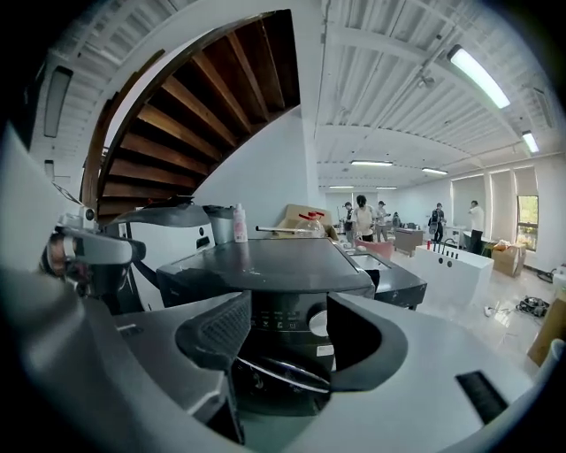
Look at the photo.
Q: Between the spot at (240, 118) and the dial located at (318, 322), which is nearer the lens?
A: The dial located at (318, 322)
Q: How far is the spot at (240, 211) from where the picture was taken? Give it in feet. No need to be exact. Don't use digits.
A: Two feet
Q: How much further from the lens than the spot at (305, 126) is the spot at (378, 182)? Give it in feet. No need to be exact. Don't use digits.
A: Ten feet
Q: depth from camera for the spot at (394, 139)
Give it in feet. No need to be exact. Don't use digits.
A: Seven feet
